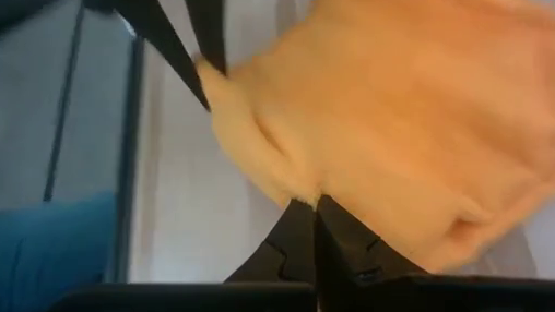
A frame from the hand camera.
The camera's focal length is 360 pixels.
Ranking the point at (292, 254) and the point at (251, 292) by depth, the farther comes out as the point at (292, 254).
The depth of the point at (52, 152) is 1780 mm.
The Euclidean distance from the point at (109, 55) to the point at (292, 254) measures 2115 mm.
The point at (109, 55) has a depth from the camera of 1889 mm.
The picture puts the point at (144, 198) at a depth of 277 mm.
